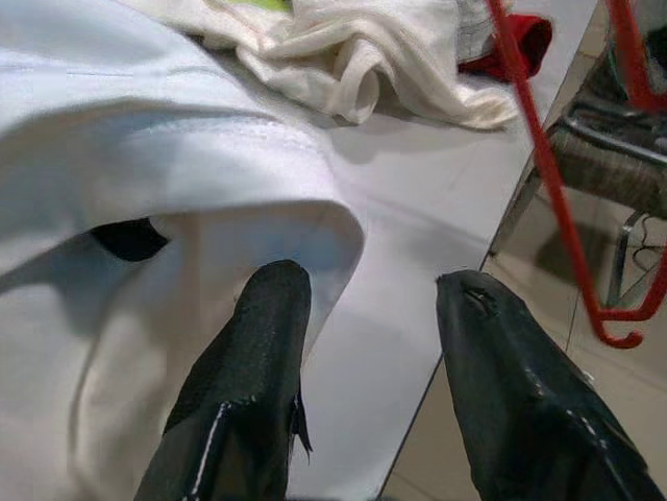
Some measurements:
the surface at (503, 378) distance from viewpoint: 65 millimetres
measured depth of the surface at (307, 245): 107 millimetres
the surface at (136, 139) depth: 84 millimetres
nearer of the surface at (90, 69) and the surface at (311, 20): the surface at (90, 69)
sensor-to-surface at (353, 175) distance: 289 millimetres
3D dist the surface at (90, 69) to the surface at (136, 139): 19 millimetres
